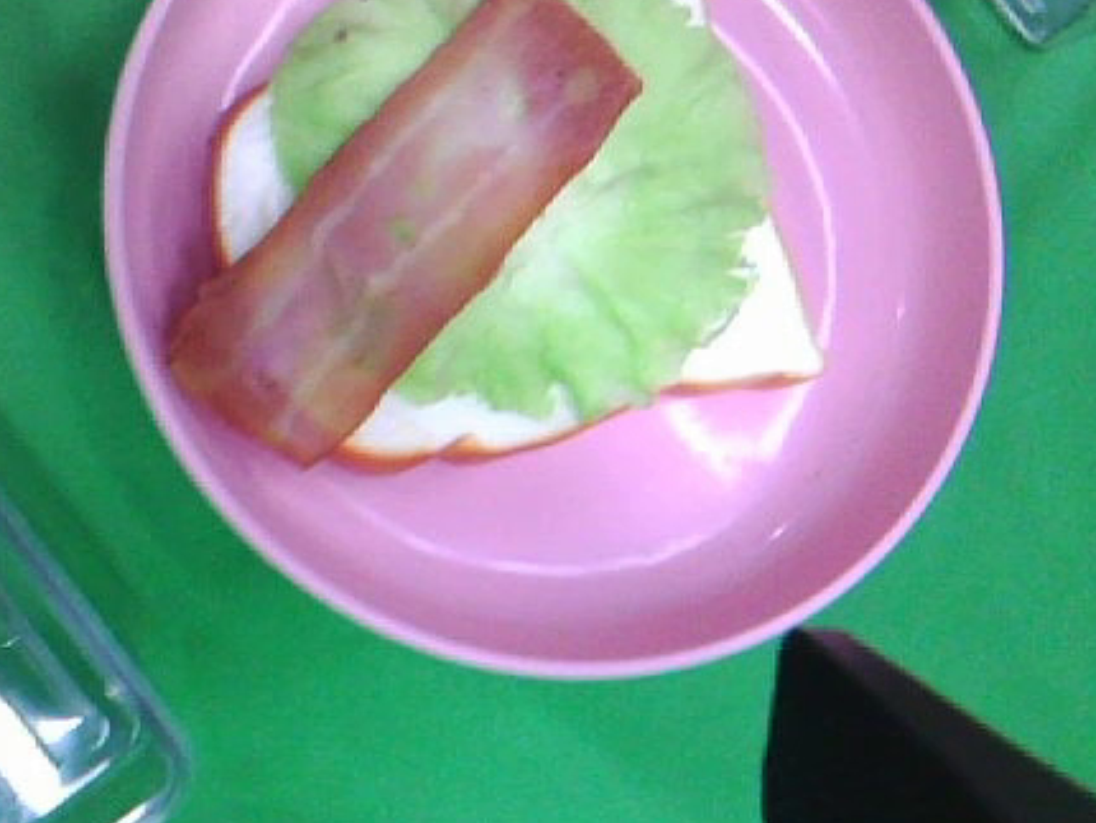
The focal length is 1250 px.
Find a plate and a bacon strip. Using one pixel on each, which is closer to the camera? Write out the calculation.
Plate: at (661, 541), depth ~ 30.7 cm
Bacon strip: at (299, 335), depth ~ 27.4 cm
Compare the depths: 27.4 < 30.7
Answer: bacon strip
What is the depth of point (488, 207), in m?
0.28
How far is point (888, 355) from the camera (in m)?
0.32
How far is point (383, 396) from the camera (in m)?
0.28
